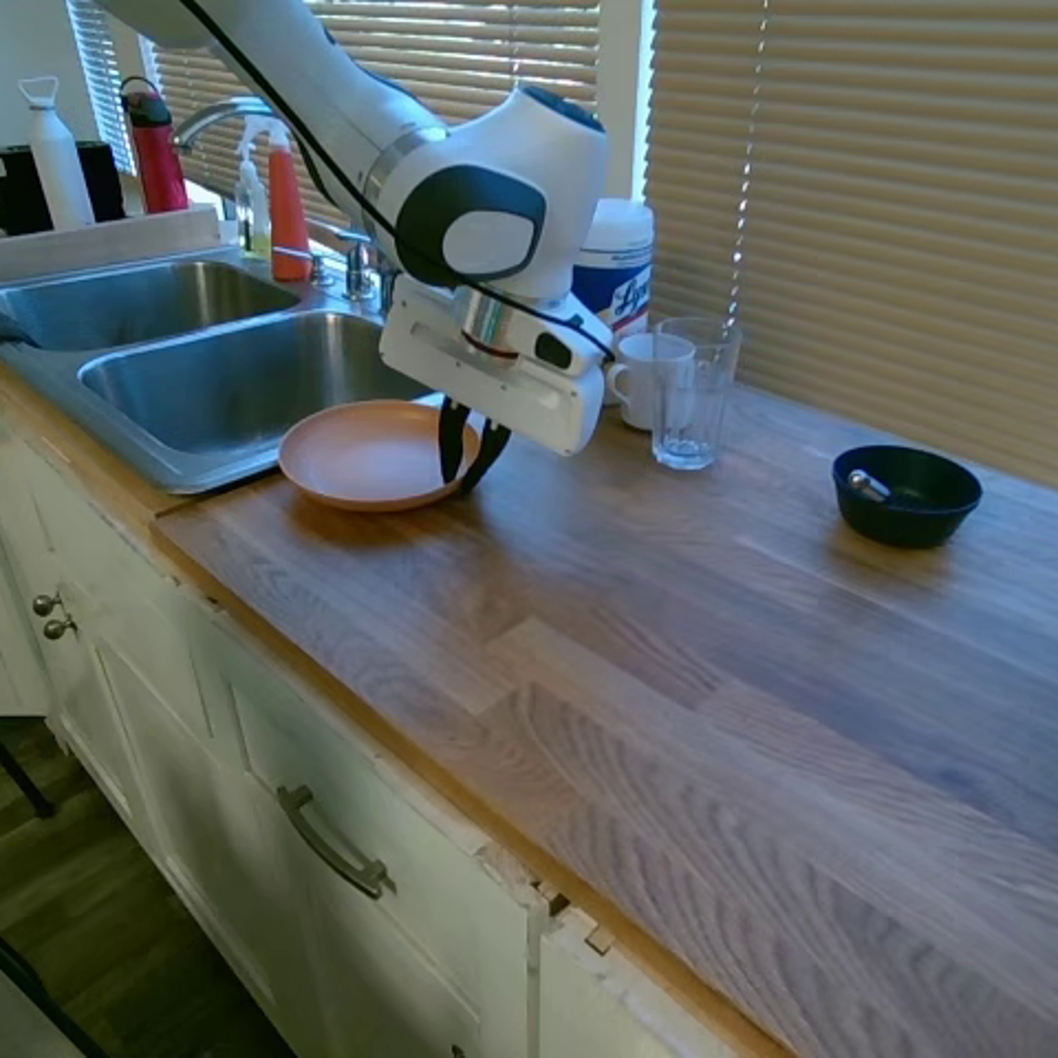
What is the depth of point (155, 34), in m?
0.414
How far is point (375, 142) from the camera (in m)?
0.570
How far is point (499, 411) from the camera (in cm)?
72.7
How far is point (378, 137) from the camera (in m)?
0.570
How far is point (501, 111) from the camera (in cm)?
57.3
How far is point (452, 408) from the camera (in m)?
0.757
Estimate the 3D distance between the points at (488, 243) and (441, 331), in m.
0.156
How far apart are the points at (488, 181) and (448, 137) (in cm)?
4.1
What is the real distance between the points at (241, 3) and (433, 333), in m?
0.331
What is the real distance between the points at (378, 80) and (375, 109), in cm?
3.1
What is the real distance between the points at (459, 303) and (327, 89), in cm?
17.2
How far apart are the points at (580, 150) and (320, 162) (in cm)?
18.1
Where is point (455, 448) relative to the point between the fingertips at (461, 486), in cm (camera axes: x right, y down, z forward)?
-0.3, -3.2, -3.3
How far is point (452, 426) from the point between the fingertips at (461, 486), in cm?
6.7
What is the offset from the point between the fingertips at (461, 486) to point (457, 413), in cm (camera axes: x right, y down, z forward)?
0.1, -6.1, -5.3
